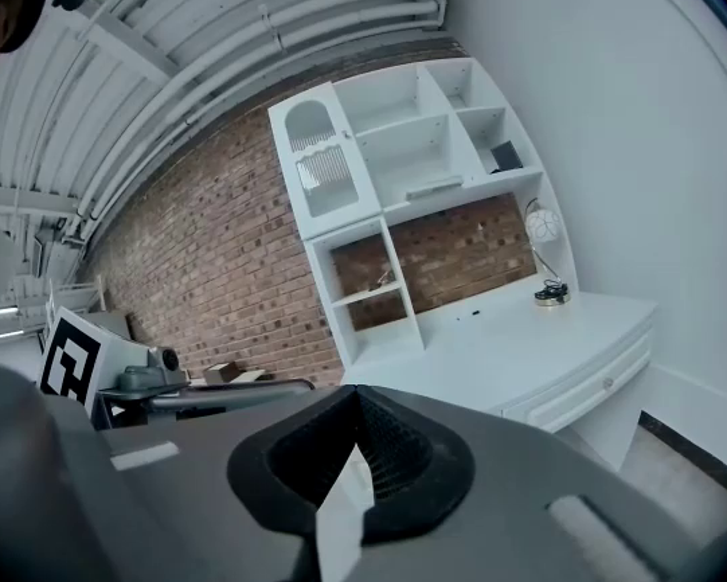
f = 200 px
**Question:** From this vantage point, how far off is the small dark book @ (504, 156)? (Unit: cm) A rough figure will do. Write numbers in words.
**Answer:** Sixty-two centimetres.

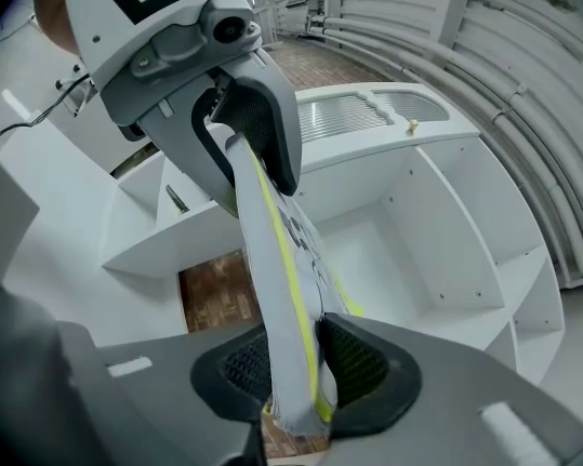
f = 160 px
**Question:** From this vantage point, how far off is point (254, 92)? (Unit: cm) A rough figure will do. Write numbers in words.
**Answer:** Nine centimetres.

